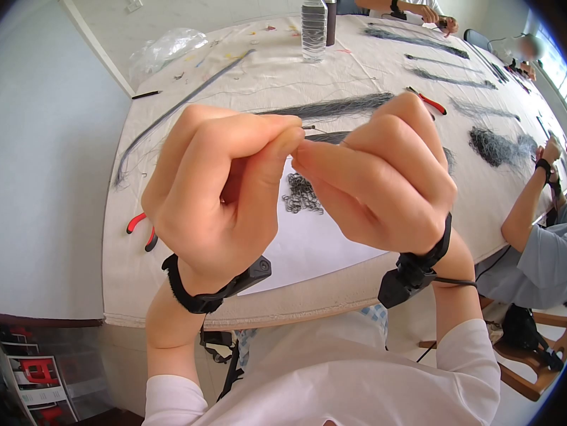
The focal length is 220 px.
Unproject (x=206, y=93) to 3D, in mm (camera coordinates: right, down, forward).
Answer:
(-185, -294, 447)

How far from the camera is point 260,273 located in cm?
20.6

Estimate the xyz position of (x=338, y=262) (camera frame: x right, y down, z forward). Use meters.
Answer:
(0.083, 0.073, 0.309)

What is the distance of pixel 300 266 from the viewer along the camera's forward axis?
1.026 ft

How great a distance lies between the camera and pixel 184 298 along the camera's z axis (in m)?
0.159

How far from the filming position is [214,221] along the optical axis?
0.293 ft

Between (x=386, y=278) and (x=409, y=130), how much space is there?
14.7 cm

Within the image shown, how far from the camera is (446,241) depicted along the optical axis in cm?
15.9

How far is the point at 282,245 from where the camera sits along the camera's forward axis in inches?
12.70

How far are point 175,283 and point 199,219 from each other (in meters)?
0.119

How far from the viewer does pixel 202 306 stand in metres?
0.163

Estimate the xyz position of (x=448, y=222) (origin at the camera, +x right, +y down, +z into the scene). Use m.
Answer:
(0.157, 0.009, 0.162)

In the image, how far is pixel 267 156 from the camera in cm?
9.0

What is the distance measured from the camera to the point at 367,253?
0.313 metres
